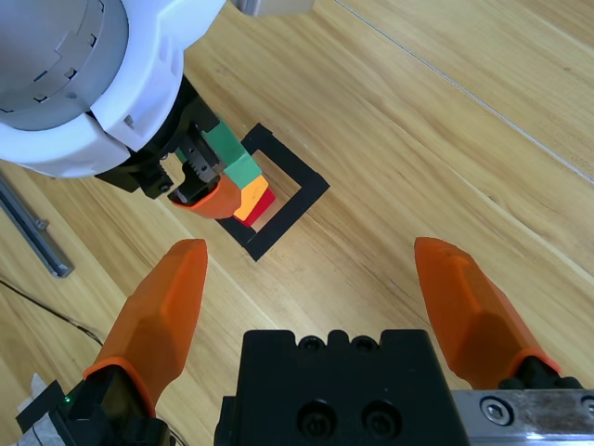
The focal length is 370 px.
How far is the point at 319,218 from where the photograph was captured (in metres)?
0.347

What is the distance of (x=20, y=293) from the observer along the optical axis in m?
0.387

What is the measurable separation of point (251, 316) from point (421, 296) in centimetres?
15.6

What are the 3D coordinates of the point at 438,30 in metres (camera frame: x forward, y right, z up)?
(0.360, 0.142, 0.200)

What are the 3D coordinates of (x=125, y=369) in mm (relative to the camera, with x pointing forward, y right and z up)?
(83, -39, -32)

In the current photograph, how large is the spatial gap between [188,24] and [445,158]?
266mm

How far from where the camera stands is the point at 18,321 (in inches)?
15.02

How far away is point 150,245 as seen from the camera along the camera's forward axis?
1.217ft

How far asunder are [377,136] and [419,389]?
1.027 ft

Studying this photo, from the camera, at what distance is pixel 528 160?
0.323 metres

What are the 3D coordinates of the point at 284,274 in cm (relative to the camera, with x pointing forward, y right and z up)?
(34.3, -1.2, -4.1)

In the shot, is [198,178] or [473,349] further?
[198,178]

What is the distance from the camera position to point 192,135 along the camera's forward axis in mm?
192

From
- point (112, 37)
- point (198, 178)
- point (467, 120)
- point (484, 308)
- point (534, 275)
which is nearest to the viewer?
point (484, 308)

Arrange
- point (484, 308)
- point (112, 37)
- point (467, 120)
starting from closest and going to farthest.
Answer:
point (484, 308) < point (112, 37) < point (467, 120)

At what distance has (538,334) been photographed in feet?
0.978

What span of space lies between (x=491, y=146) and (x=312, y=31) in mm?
218

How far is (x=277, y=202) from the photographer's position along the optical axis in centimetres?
35.7

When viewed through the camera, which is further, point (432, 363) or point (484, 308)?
point (484, 308)

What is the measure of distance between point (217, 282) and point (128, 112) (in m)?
0.245

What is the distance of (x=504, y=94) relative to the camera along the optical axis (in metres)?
0.337

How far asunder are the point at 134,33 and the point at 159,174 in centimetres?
7.7

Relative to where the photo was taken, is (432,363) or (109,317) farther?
(109,317)
